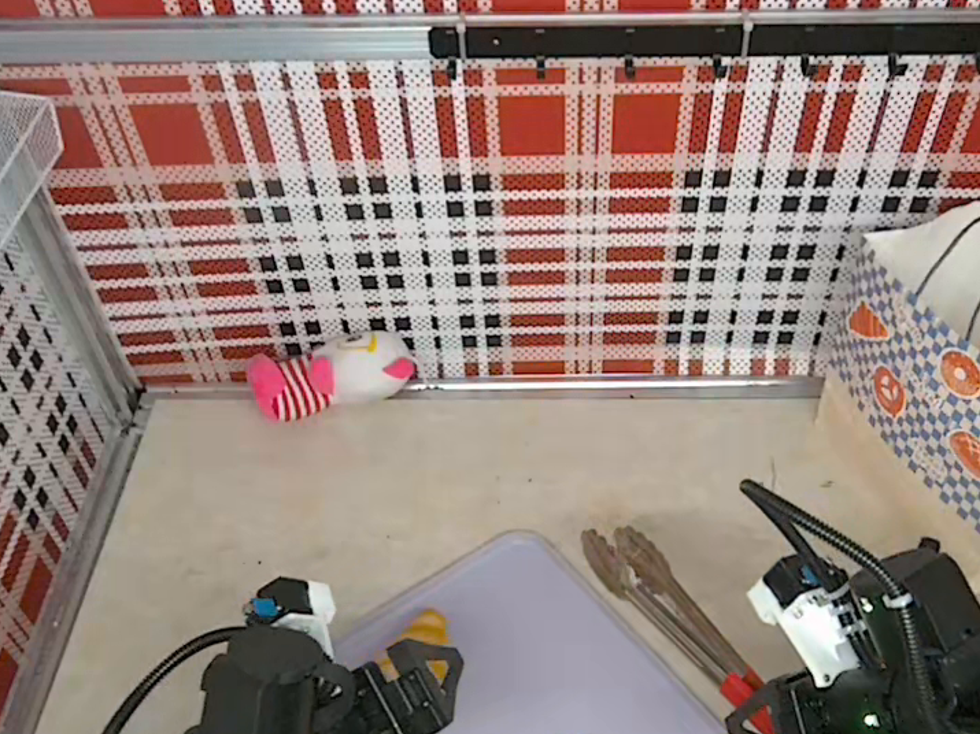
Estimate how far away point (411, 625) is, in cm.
100.5
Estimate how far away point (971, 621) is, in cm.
60.3
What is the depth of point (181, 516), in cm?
111.5
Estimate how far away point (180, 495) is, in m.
1.15
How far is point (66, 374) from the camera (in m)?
1.16
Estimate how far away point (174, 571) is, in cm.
107.5
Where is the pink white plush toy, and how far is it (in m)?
(285, 388), 1.151 m
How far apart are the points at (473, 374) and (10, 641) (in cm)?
60.2
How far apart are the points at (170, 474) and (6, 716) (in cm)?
31.5
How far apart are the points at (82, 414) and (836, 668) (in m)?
0.93
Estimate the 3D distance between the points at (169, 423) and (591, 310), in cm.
53.2
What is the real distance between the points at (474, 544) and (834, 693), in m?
0.50
